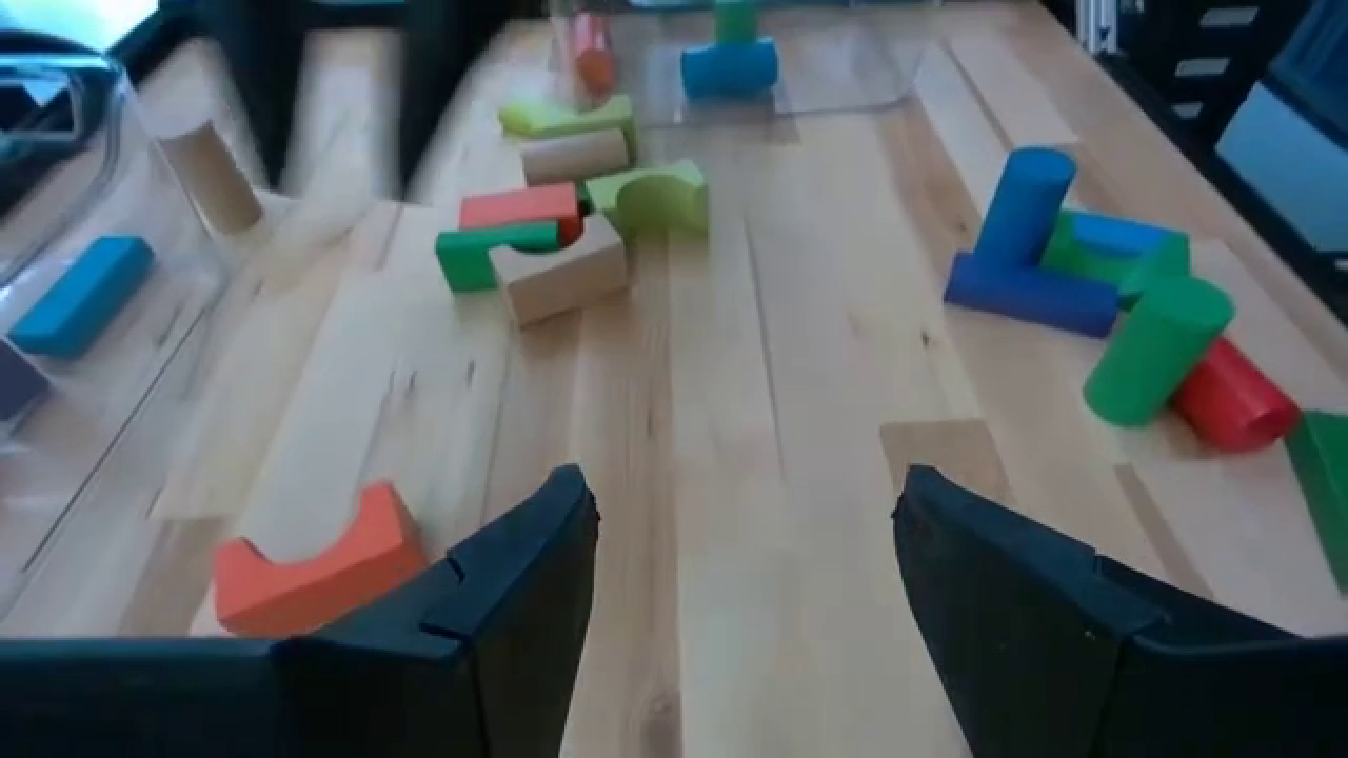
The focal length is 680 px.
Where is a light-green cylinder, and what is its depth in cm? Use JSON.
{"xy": [1182, 316], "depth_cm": 24.5}
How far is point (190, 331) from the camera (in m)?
0.343
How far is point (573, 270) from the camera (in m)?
0.328
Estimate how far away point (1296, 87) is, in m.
2.052
